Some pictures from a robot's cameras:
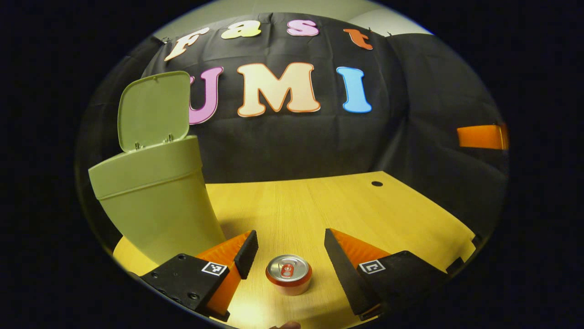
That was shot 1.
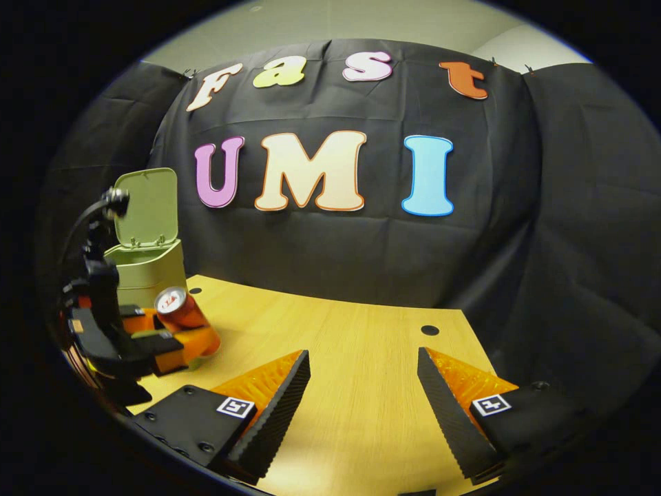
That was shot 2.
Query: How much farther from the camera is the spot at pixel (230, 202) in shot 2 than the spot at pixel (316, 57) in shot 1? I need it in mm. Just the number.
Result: 270
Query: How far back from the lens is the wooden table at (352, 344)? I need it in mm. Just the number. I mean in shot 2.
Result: 537
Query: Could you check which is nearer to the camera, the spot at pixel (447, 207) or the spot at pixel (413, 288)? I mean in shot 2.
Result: spot at pixel (447, 207)
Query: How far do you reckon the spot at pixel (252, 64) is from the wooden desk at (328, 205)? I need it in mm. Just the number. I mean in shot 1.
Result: 705
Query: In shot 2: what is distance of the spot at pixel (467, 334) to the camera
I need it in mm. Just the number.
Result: 535
